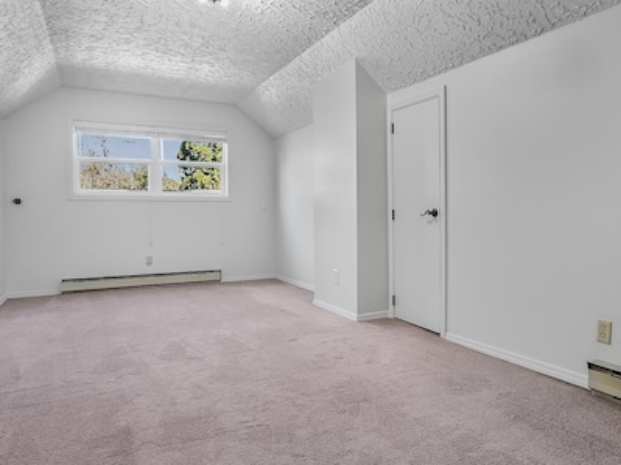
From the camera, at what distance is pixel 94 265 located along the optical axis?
5.94m

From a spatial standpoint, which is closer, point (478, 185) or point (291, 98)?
point (478, 185)

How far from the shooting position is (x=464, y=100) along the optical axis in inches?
122

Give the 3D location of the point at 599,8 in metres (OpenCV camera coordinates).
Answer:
(1.48, -1.15, 2.16)

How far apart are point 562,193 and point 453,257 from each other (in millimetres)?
1005

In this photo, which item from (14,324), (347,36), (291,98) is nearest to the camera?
(347,36)

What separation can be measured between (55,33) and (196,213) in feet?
9.25

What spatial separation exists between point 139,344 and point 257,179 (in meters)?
3.60

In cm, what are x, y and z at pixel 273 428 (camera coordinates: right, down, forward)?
(-15, 86, 208)

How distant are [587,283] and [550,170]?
2.19 feet

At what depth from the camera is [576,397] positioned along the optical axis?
2229 millimetres

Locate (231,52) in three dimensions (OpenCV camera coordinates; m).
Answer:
(-0.73, -1.72, 4.39)

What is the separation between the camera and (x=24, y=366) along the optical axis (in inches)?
123

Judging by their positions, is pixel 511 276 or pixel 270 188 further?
pixel 270 188

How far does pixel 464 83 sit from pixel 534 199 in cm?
102

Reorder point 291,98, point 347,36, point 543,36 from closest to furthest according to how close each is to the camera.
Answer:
1. point 543,36
2. point 347,36
3. point 291,98

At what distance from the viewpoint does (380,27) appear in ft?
10.6

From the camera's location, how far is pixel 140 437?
206 cm

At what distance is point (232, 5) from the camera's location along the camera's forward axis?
333cm

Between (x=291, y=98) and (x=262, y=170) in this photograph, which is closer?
(x=291, y=98)

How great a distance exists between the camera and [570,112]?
2.36m

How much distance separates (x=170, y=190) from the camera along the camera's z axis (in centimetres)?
632

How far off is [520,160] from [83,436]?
105 inches
